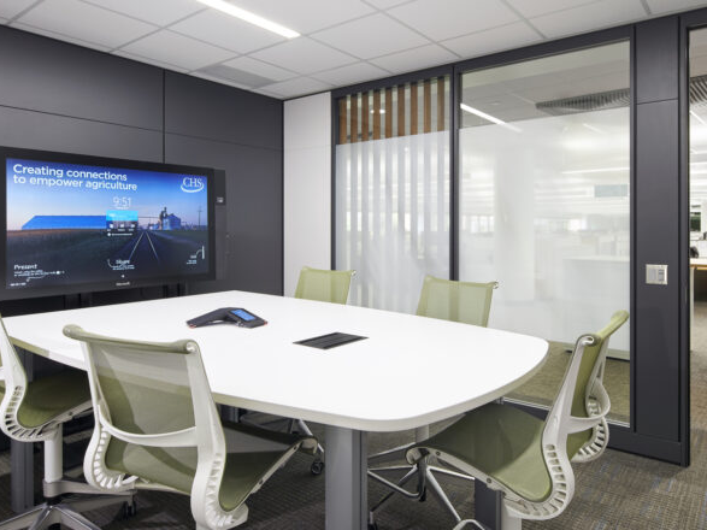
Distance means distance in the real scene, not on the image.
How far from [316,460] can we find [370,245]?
7.10 ft

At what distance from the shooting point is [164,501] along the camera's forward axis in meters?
2.62

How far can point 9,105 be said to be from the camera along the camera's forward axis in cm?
341

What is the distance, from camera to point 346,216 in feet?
15.8

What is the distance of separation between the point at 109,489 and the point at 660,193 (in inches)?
128

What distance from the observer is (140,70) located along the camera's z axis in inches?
160

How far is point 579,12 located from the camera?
305cm

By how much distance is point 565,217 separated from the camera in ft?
11.6

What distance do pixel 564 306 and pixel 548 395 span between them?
0.73m

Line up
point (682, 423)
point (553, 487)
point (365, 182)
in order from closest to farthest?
point (553, 487), point (682, 423), point (365, 182)

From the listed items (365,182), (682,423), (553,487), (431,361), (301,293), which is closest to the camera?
(553,487)

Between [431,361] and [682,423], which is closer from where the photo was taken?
[431,361]

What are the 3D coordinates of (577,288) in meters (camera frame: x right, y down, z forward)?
(1.57, 0.16, 3.50)

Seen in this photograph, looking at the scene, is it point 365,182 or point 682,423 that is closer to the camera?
point 682,423

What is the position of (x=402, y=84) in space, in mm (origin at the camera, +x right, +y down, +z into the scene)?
(430, -1555, 4370)

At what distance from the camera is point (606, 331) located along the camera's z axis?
58.1 inches

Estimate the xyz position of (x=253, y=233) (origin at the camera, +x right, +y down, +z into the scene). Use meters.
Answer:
(-0.96, -0.31, 4.92)

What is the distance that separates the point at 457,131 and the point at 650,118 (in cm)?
137

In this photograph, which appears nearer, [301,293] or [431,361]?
[431,361]

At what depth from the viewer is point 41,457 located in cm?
329

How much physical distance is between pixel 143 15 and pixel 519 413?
3.13m

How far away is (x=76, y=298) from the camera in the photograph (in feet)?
12.1

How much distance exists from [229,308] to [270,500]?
3.30 ft
